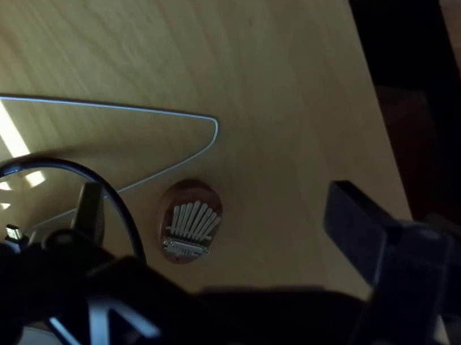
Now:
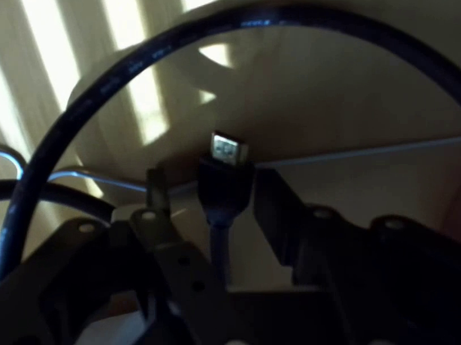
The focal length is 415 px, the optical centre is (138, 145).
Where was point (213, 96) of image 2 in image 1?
[8, 204]
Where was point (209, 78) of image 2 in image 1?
[3, 197]
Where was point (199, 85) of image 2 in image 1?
[0, 201]
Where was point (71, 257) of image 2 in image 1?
on the gripper
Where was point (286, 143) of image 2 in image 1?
[54, 218]
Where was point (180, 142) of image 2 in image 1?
[0, 230]
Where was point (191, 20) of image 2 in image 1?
out of view
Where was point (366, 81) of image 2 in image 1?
[79, 182]
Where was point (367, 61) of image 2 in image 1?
[75, 174]
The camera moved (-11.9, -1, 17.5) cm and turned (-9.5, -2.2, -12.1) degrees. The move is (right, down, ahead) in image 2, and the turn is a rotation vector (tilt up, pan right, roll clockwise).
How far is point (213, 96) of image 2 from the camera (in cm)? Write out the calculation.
In image 1: (8, 204)
Lens distortion: small
Without the rotation = (8, 204) rotated by (9.5, 2.2, 12.1) degrees = (24, 109)
Disparity in x = 24 - 213 = -189 px
Pixels from centre = 24 - 138 = -114 px
Depth = (focal length * move right - pixels from centre * move ahead) / disparity = (415 * (-11.9) - (-114) * 17.5) / (-189) = (-4938.5 - (-1995)) / (-189) = -2943.5 / (-189) = 15.6 cm
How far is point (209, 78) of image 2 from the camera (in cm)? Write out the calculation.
In image 1: (3, 197)
Lens distortion: small
Without the rotation = (3, 197) rotated by (9.5, 2.2, 12.1) degrees = (20, 101)
Disparity in x = 20 - 209 = -189 px
Pixels from centre = 20 - 138 = -118 px
Depth = (focal length * move right - pixels from centre * move ahead) / disparity = (415 * (-11.9) - (-118) * 17.5) / (-189) = (-4938.5 - (-2065)) / (-189) = -2873.5 / (-189) = 15.2 cm
